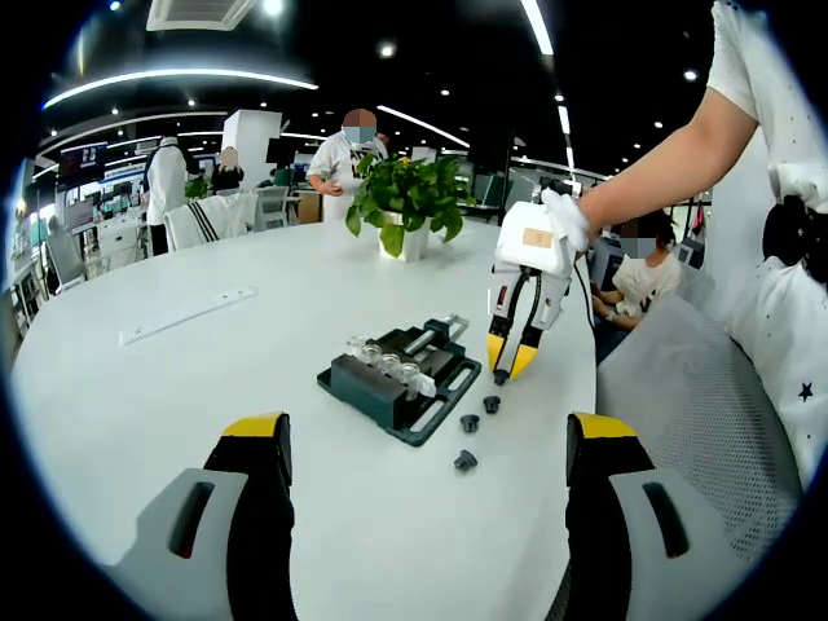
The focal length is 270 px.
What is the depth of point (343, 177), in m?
1.324
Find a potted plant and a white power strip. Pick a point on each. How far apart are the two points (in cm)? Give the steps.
Potted plant: pixel (409, 199), depth ~ 66.1 cm
White power strip: pixel (239, 294), depth ~ 45.5 cm
Difference across the image ~ 41.0 cm
Depth difference = 66.1 - 45.5 = 20.6 cm
Straight-line distance = sqrt(difference across the image**2 + depth difference**2) = sqrt(41.0**2 + 20.6**2) = 45.9 cm
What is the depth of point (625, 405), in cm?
25.5
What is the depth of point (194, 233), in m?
0.750
